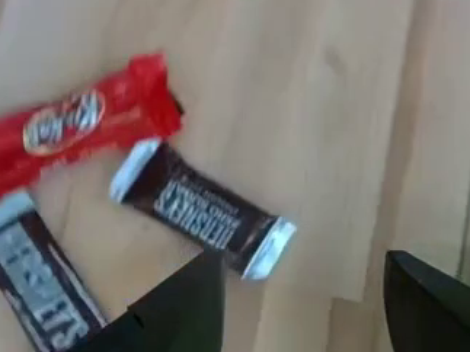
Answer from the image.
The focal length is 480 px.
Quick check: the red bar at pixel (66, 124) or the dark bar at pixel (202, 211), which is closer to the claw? dark bar
